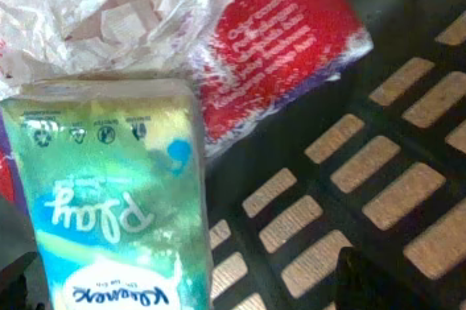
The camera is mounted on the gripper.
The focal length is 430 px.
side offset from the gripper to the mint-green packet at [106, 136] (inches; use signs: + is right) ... -0.8
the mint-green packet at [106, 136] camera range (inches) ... 4.2
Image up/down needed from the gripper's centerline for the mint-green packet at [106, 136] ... up
